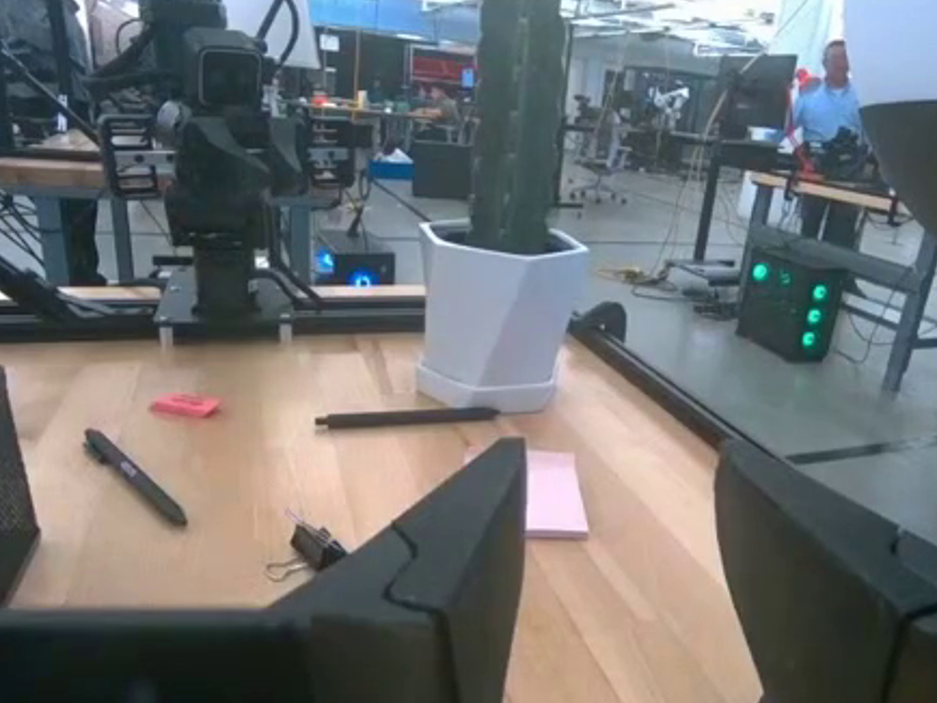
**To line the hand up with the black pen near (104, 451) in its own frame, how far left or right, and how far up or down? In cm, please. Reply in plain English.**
Aligning the claw with the black pen near (104, 451) in gripper coordinates takes 29.7 centimetres to the left and 14.4 centimetres down.

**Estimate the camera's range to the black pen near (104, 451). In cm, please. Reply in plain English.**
The estimated depth of the black pen near (104, 451) from the camera is 44.5 centimetres.

